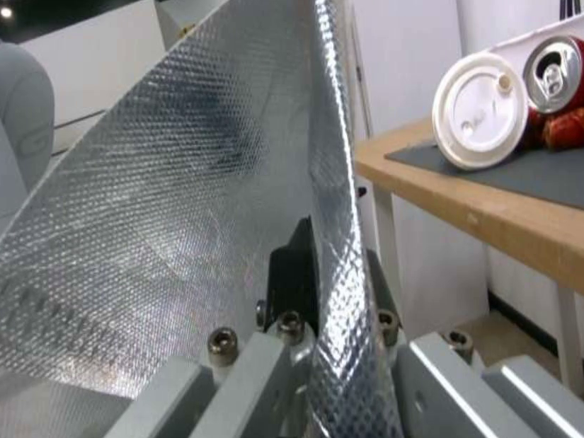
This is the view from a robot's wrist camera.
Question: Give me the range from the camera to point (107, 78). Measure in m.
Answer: 2.64 m

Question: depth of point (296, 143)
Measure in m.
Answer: 0.16 m

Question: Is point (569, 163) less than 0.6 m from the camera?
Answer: yes

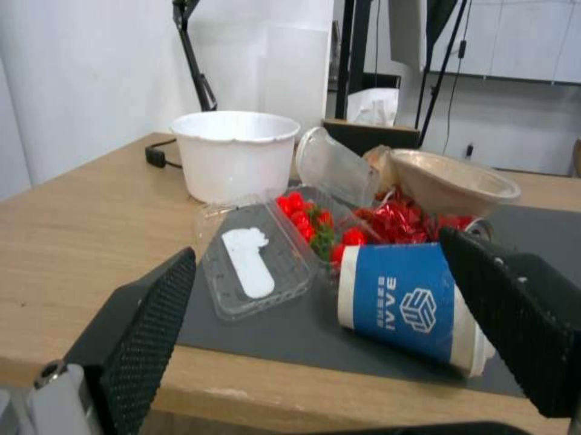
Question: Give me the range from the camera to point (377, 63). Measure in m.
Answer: 2.43 m

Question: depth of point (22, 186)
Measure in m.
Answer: 0.85 m

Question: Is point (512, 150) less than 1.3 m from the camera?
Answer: no

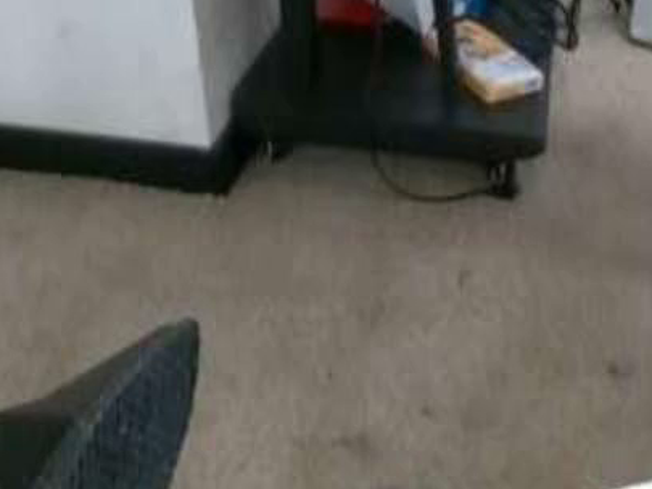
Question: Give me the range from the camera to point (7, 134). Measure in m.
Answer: 1.09 m

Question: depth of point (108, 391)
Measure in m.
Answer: 0.10 m

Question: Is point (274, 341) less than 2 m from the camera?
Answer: yes

